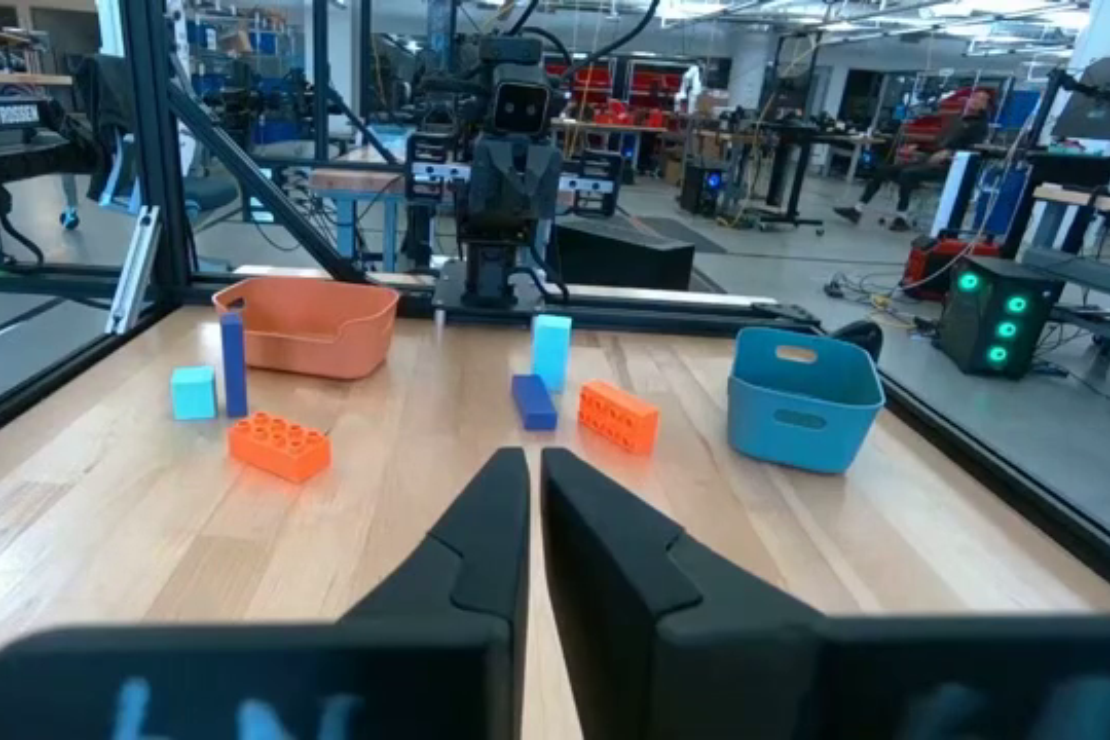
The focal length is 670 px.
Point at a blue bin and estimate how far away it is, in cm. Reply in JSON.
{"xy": [794, 434], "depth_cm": 46.4}
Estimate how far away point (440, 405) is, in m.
0.542
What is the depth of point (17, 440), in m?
0.451
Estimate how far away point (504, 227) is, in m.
0.719
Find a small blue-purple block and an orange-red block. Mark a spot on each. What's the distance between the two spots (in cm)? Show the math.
Small blue-purple block: pixel (533, 401), depth: about 53.2 cm
Orange-red block: pixel (615, 412), depth: about 49.0 cm
Offset across the image: about 5.7 cm
Depth offset = 53.2 - 49.0 = 4.2 cm
Distance = sqrt(offset across the image^2 + depth offset^2) = sqrt(5.7^2 + 4.2^2) = 7.1 cm
